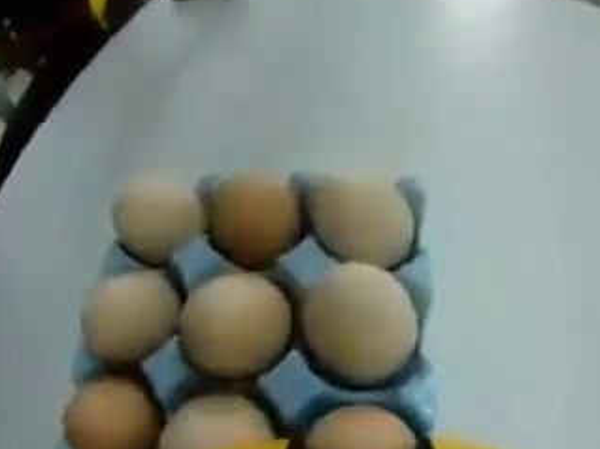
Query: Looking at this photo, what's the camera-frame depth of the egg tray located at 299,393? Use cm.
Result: About 12.5 centimetres.
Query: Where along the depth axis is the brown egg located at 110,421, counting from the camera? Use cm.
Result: About 10.6 centimetres.
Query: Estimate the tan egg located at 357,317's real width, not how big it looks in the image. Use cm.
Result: About 3.8 centimetres.
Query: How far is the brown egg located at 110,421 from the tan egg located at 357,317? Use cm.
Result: About 9.3 centimetres.
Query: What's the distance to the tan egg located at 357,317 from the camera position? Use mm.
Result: About 127 millimetres.
